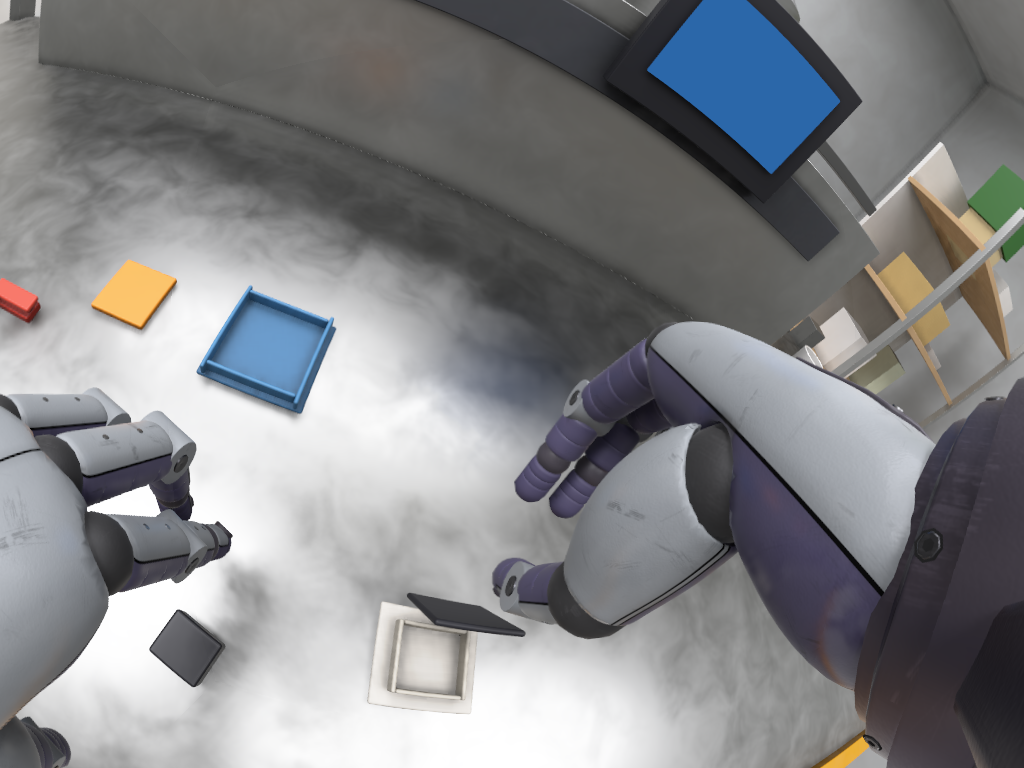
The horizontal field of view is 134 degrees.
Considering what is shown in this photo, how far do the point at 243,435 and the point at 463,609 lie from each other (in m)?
0.193

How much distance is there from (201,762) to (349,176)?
599mm

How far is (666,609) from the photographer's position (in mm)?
369

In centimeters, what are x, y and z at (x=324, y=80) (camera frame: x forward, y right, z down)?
(44.7, -24.9, -40.2)

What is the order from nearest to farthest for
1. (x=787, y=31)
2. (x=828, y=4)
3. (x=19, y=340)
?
(x=19, y=340) < (x=787, y=31) < (x=828, y=4)

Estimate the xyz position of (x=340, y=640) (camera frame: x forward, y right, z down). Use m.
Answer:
(0.232, -0.109, 0.163)

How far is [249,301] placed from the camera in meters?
0.325

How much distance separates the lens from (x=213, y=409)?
268mm

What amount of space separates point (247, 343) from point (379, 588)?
0.213 meters

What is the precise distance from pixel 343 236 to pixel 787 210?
0.620 m

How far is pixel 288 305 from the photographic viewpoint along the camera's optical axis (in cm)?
33.1

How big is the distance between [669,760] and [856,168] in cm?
372.0

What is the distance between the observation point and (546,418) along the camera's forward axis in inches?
16.91

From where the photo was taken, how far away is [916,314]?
1.043 m

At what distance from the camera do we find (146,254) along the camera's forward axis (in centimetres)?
29.1

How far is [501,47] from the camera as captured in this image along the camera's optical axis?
0.422 metres

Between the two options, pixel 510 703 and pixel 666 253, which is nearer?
pixel 510 703

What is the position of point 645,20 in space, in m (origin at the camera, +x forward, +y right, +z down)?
(0.365, 0.153, -0.416)

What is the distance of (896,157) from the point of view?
83.16 inches

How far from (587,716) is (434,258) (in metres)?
0.478

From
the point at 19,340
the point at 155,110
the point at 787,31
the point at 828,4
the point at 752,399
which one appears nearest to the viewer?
the point at 752,399

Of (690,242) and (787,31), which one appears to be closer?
(787,31)

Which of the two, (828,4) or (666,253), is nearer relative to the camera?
(666,253)
